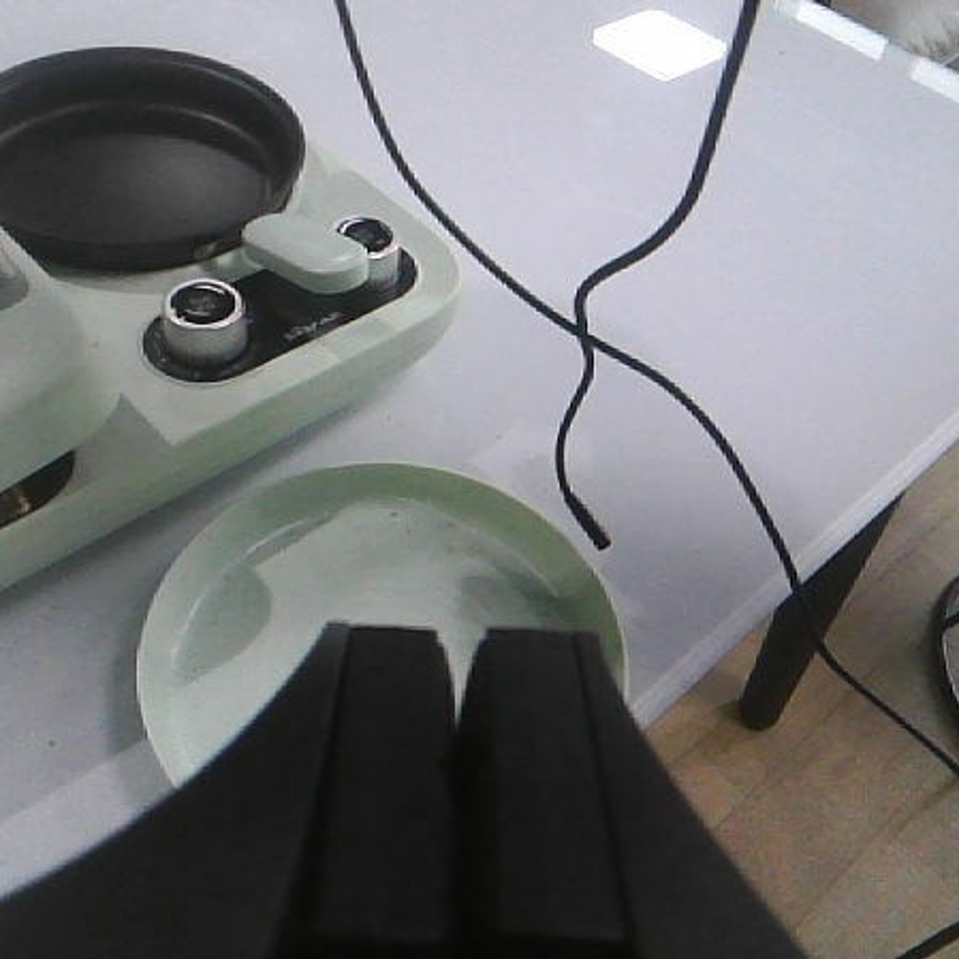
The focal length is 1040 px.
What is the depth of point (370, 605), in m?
0.431
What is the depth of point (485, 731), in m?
0.093
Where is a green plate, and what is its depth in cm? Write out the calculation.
Position in the image: (379, 543)
Edges: (139, 649), (579, 554)
Size in the image = √((579 − 139)² + (649 − 554)²) = 450 px
True size ≈ 17.9 cm
Distance from the camera = focal length × true size ÷ size in the image = 1040 × 17.9 ÷ 450 = 41.4 cm
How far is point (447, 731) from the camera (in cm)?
9.4
